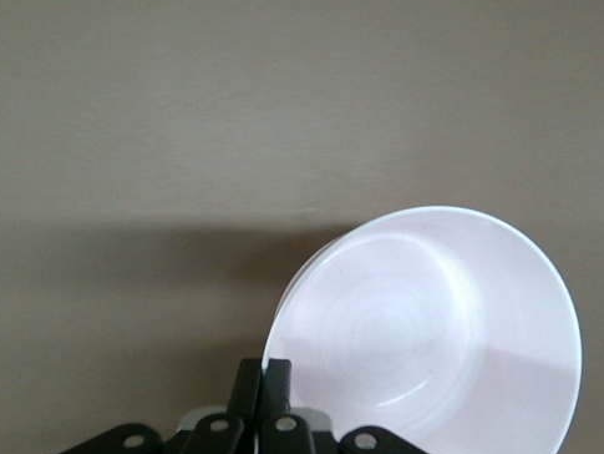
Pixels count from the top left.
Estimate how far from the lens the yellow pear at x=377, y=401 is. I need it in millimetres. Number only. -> no yellow pear visible
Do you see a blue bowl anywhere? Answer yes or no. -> no
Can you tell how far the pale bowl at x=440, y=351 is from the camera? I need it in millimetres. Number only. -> 213
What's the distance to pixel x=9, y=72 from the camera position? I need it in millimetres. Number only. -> 229
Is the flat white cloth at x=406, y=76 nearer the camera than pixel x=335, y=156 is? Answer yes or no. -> not in view
